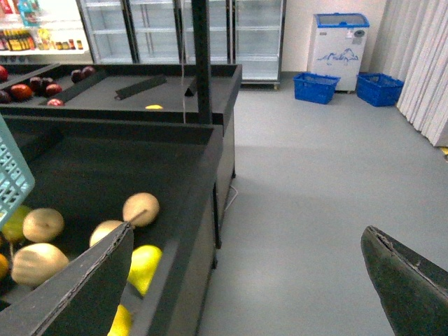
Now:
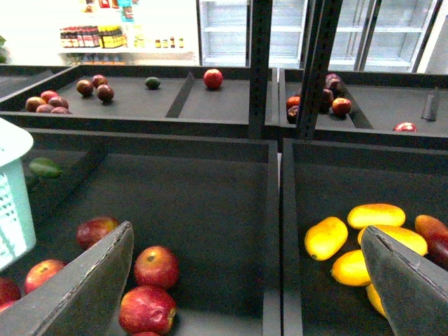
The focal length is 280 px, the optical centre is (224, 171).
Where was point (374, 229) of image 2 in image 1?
on the gripper
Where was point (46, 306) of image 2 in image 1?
on the gripper
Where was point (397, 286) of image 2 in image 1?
on the gripper
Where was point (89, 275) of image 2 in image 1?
on the gripper
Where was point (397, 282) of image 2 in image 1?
on the gripper
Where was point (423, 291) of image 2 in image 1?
on the gripper
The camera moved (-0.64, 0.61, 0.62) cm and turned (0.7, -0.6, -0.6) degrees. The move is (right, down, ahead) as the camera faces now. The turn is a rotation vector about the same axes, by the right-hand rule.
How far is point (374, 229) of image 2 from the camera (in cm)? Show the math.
Match in image 1: it moves with the camera, so can't triangulate
Depth by eye ≈ 9.6 cm
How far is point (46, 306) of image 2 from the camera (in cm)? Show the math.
Match in image 1: it moves with the camera, so can't triangulate
Depth by eye ≈ 6.2 cm
